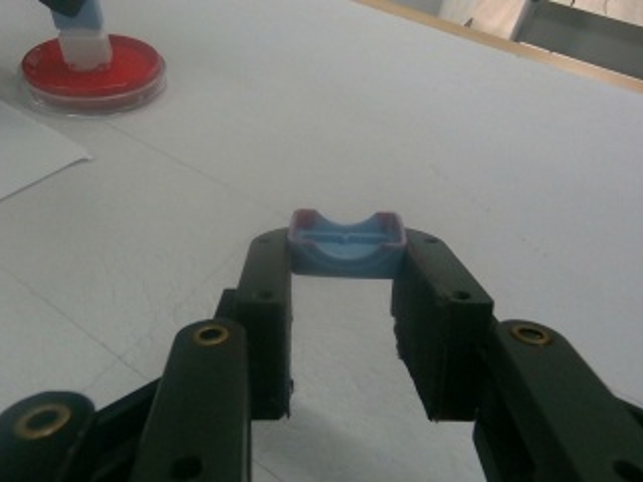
Prompt: What is the depth separation between point column 159, row 334 and point column 187, row 167, the farther of the two? Reply in plain English.
Response: The gap is 2.6 in.

Prompt: Could you estimate how far point column 13, row 79 is from the camera? Reply in plain English.
Response: Somewhere near 9.8 in.

Prompt: the depth at point column 171, row 77? Reply in plain English.
Response: It's roughly 10.9 in from the lens.

Prompt: What distance separates point column 394, row 49 from the camera? Reply in plain English.
Response: Approximately 13.9 in.

Prompt: Please tell me the depth of point column 33, row 153 as seen from the camera. Reply in plain English.
Response: Somewhere near 8.1 in.

Prompt: For this image, determine the depth of point column 366, row 310. Reply in plain English.
Response: 6.7 in or so.

Prompt: How far is point column 187, row 167 from point column 394, row 49? Reply in plain English.
Response: Just about 8.7 in.

Prompt: Judging from the image, how far is point column 171, row 77 from point column 33, row 153? Reply in plain English.
Response: Straight line: 4.1 in.

